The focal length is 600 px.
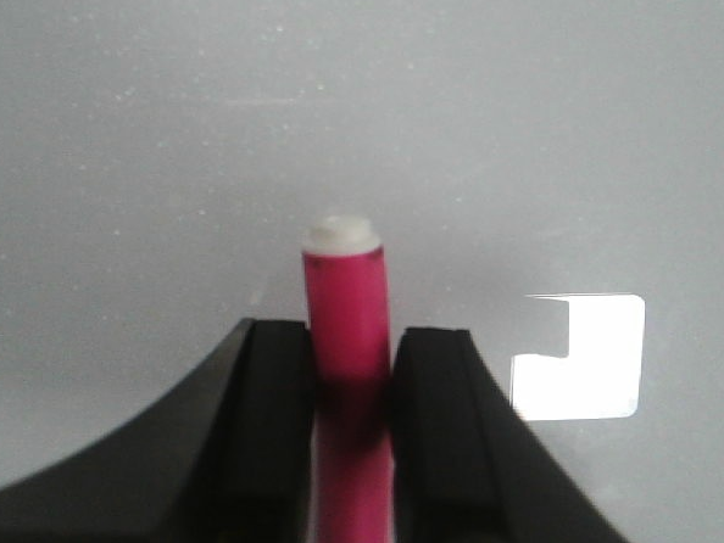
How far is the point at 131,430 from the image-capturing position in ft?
0.260

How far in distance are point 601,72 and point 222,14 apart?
3.61 inches

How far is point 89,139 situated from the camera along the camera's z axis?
14.0cm

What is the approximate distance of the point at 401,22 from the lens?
139mm

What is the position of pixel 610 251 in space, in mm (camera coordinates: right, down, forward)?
(64, -5, 155)

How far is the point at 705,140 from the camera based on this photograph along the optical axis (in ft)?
0.492

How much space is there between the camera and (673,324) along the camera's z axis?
0.161m

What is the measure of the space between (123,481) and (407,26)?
114 millimetres

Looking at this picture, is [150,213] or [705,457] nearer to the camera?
[150,213]

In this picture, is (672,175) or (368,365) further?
(672,175)

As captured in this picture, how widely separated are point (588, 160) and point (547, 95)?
0.76 inches

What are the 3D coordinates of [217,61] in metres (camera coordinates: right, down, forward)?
(-0.034, -0.049, 0.138)

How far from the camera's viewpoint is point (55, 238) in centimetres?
14.5

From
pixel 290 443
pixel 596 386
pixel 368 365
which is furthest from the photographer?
pixel 596 386

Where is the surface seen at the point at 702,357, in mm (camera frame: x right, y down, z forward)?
(91, 23, 164)

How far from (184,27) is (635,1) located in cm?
10.7

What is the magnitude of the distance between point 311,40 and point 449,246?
0.060m

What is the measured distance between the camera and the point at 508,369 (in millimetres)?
161

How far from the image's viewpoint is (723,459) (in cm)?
17.1

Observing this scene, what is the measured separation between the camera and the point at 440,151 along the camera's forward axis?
0.146 metres

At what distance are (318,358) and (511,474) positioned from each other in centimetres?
4.1

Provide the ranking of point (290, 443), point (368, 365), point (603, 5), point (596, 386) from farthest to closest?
point (596, 386) > point (603, 5) > point (368, 365) > point (290, 443)
